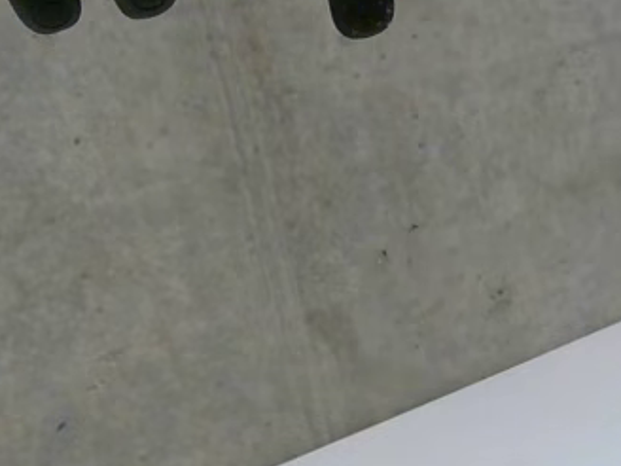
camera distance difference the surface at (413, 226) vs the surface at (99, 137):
9.6 cm
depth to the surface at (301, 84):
66.0 cm
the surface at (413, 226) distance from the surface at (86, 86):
31.6 cm
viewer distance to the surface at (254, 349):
66.1 cm
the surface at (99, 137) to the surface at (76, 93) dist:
3.8 cm
